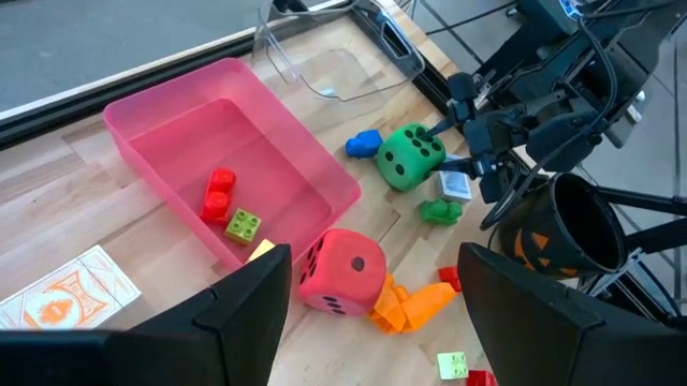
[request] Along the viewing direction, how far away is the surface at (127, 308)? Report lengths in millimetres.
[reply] 344
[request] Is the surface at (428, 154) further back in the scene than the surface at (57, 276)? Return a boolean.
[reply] true
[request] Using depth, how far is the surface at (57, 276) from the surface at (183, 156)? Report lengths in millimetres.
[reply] 183
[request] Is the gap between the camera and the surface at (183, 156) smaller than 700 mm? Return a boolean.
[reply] true
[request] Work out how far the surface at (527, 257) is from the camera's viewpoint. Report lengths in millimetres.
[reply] 575
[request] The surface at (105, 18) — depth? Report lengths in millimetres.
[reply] 1423
